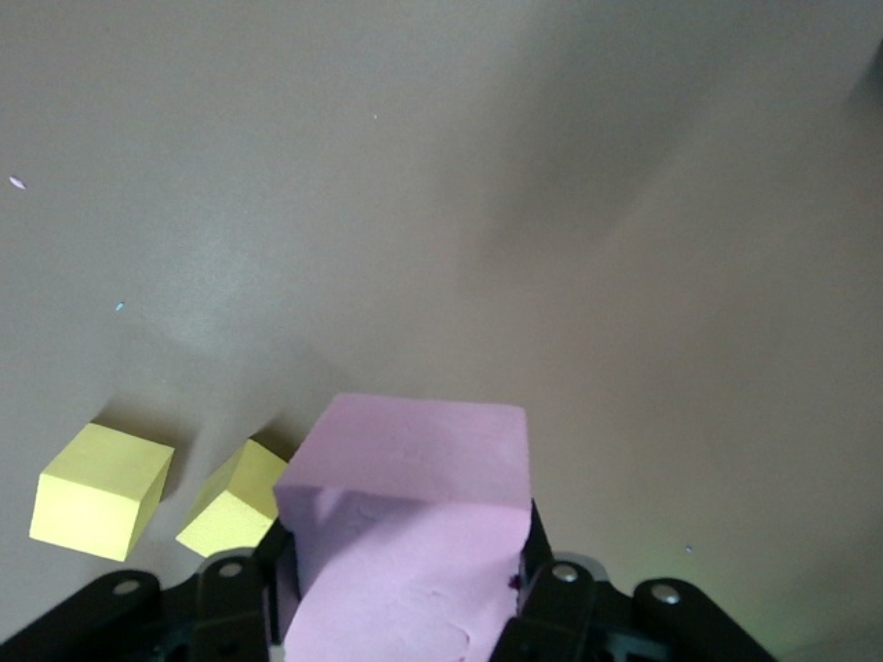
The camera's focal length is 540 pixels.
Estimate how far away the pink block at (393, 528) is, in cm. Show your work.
True span ≈ 6.0 cm
Edge pixels: (287, 528), (529, 528)
Apparent span = 529 - 287 = 242 px
Depth = focal length · true span / apparent span = 540 · 6.0 / 242 = 13.4 cm
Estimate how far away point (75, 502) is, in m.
0.35
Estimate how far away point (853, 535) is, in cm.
49.3
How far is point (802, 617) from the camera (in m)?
0.54
